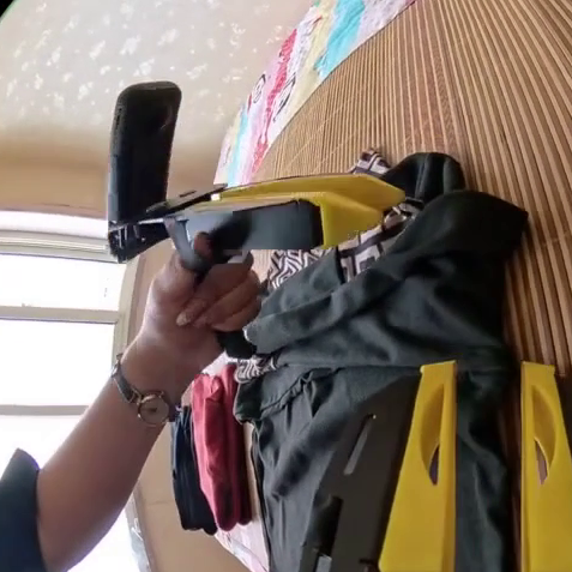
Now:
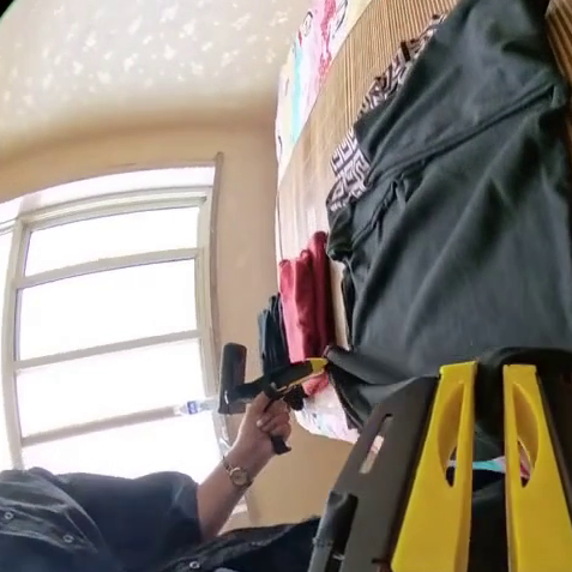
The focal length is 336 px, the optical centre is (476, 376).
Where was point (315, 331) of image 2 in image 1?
[227, 481]
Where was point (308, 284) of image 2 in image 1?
[220, 427]
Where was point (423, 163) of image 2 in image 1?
[334, 372]
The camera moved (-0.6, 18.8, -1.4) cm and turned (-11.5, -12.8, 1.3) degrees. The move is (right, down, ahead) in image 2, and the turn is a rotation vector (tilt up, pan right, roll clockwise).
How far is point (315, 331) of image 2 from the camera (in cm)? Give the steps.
In image 1: (227, 481)
Lens distortion: too large to triangulate
Depth ~ 66.8 cm
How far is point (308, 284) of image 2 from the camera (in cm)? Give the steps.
In image 1: (220, 427)
Lens distortion: too large to triangulate
Depth ~ 67.1 cm
